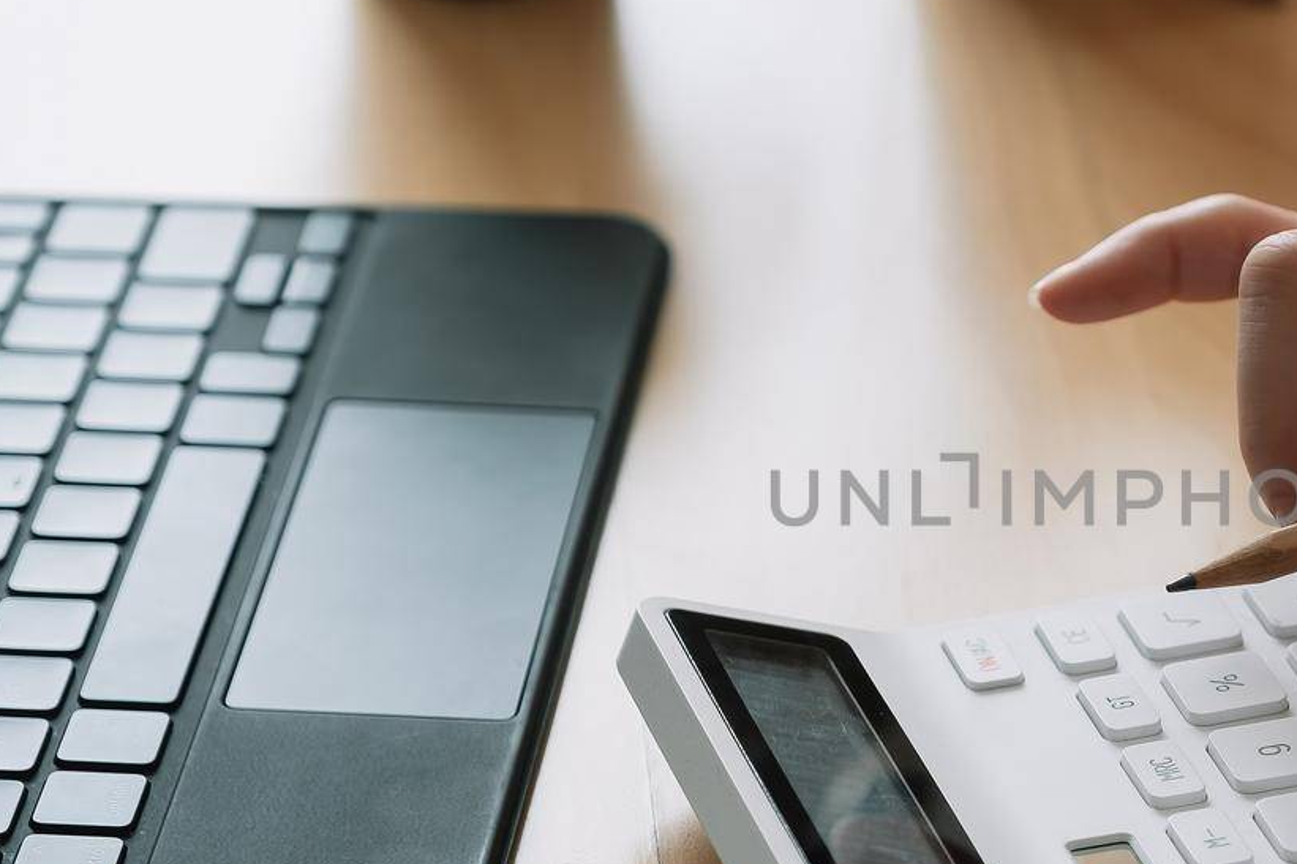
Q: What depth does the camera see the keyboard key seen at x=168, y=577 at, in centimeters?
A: Looks like 59.1 centimeters.
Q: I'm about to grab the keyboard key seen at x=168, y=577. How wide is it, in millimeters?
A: Roughly 15 millimeters.
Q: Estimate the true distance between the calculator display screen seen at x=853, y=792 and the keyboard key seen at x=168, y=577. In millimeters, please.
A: They're about 134 millimeters apart.
